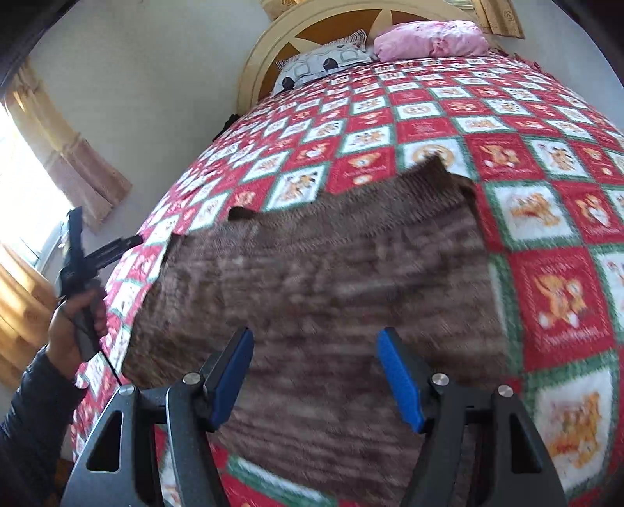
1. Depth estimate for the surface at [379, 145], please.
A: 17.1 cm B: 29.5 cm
B
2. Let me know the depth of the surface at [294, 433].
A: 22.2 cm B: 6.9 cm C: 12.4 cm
C
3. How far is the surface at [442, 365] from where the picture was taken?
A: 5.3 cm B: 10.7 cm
B
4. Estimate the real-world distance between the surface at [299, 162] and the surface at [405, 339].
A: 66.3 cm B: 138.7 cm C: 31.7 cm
C
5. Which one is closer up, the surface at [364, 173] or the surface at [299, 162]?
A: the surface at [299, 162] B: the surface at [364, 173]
B
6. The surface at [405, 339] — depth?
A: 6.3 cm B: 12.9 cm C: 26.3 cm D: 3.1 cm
B
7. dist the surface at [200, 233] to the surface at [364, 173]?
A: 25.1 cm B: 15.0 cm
A
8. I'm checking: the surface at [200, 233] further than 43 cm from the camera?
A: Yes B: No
B
